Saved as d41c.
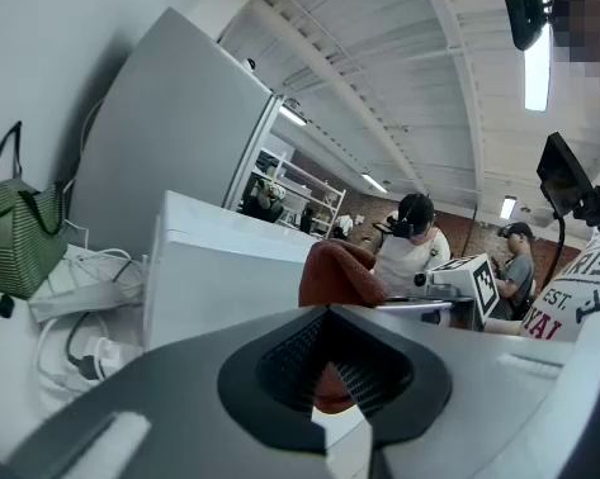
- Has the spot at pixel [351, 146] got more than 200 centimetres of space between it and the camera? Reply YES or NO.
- YES
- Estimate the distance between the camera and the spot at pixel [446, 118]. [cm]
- 171.6 centimetres
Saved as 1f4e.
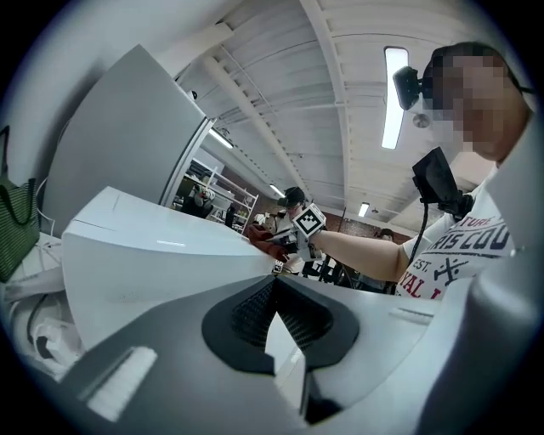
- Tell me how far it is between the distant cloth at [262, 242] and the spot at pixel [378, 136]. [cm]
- 232.6 centimetres
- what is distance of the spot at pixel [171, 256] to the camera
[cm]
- 13.4 centimetres
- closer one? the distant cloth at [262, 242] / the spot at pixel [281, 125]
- The distant cloth at [262, 242]
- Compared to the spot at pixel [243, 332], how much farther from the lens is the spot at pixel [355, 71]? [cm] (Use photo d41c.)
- 161.9 centimetres
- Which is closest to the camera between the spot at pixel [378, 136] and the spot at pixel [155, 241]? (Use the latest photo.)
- The spot at pixel [155, 241]
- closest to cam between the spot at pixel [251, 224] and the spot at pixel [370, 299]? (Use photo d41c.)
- The spot at pixel [370, 299]
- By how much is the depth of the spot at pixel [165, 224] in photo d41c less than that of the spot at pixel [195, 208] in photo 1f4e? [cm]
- 158.7 centimetres
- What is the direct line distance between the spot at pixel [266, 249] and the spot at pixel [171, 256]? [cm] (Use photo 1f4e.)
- 27.0 centimetres
